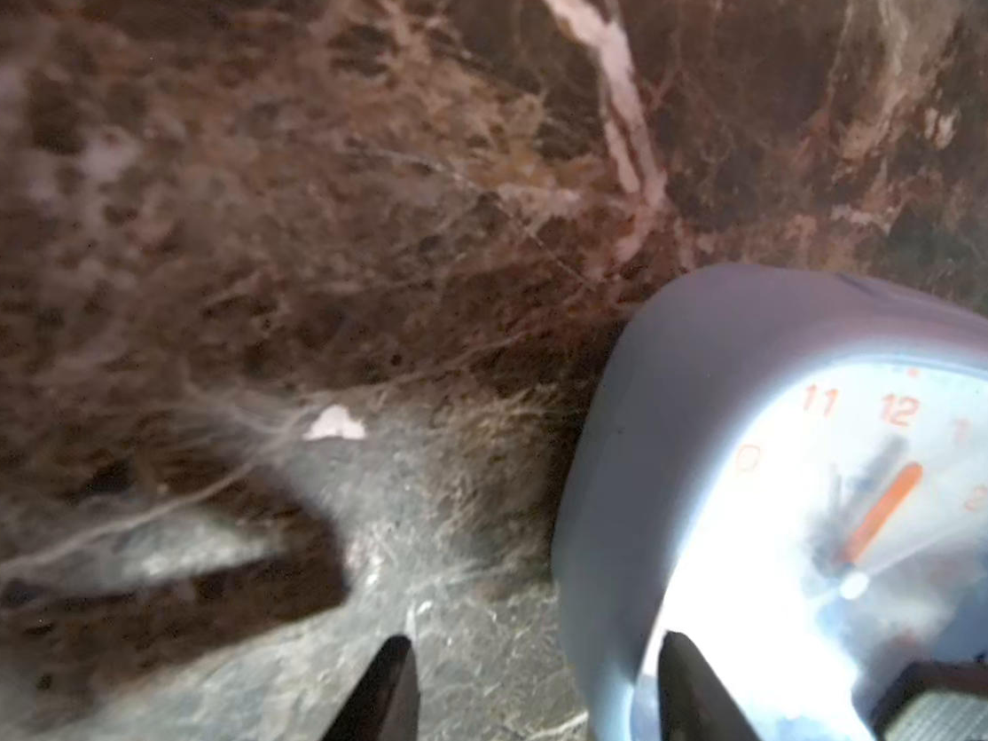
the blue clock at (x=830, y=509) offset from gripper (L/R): right 62 millimetres
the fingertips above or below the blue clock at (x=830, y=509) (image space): below
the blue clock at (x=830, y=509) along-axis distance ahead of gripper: 33 millimetres
